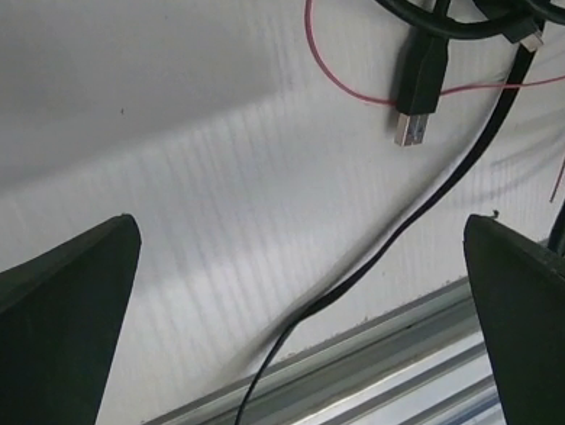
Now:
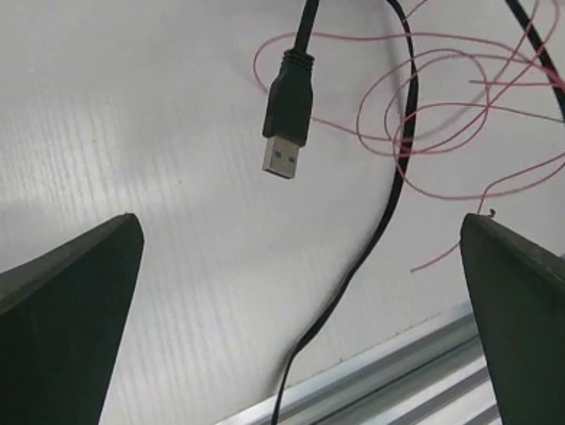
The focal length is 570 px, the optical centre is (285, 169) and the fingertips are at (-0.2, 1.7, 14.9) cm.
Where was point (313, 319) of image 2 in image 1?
[334, 283]
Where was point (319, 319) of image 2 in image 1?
[342, 283]
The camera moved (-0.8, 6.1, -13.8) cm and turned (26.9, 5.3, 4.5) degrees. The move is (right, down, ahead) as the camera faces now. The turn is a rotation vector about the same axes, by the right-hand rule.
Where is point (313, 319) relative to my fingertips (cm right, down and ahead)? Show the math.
Same point in image 1: (334, 283)
Lens distortion: small
Without the rotation = (334, 283) rotated by (-26.9, -5.3, -4.5) degrees = (309, 612)
Parallax in y = 612 - 319 = 293 px
Pixels from centre = 612 - 169 = 443 px
Depth = (focal length * move down - pixels from centre * move ahead) / parallax = (570 * 6.1 - 443 * (-13.8)) / 293 = (3477 - (-6113.4)) / 293 = 9590.4 / 293 = 32.7 cm
Right of the camera = (x - centre x) * depth / focal length = (313 - 285) * 32.7 / 570 = 1.6 cm
Down from the camera = (y - centre y) * depth / focal length = (319 - 169) * 32.7 / 570 = 8.6 cm
From the fingertips = (right, down, depth) - fingertips = (1.6, 8.6, 32.7) - (-0.2, 1.7, 14.9) = (1.8, 6.9, 17.8) cm
Is that point where the fingertips would close? no
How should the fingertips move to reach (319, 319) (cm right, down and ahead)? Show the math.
Same point in image 1: (342, 283)
Lens distortion: small
Without the rotation = (342, 283) rotated by (-26.9, -5.3, -4.5) degrees = (319, 611)
Parallax in y = 611 - 319 = 292 px
Pixels from centre = 611 - 169 = 442 px
Depth = (focal length * move down - pixels from centre * move ahead) / parallax = (570 * 6.1 - 442 * (-13.8)) / 292 = (3477 - (-6099.6)) / 292 = 9576.6 / 292 = 32.8 cm
Right of the camera = (x - centre x) * depth / focal length = (319 - 285) * 32.8 / 570 = 2.0 cm
Down from the camera = (y - centre y) * depth / focal length = (319 - 169) * 32.8 / 570 = 8.6 cm
From the fingertips = (right, down, depth) - fingertips = (2.0, 8.6, 32.8) - (-0.2, 1.7, 14.9) = (2.2, 6.9, 17.9) cm
Is that point where the fingertips would close? no
